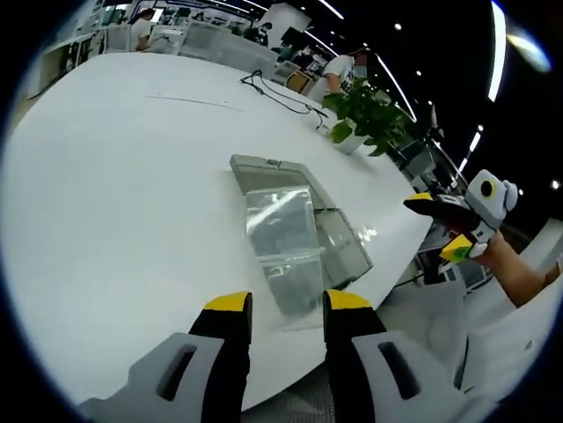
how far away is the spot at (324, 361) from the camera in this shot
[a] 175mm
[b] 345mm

[a]

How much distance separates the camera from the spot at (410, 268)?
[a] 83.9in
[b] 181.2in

[a]

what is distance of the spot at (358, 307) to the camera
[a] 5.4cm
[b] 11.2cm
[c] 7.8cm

[c]

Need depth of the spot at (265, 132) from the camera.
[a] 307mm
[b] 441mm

[b]

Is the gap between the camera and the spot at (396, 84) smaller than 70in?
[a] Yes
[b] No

[b]

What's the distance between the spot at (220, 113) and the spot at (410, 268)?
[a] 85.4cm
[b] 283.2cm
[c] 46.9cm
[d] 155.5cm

[b]

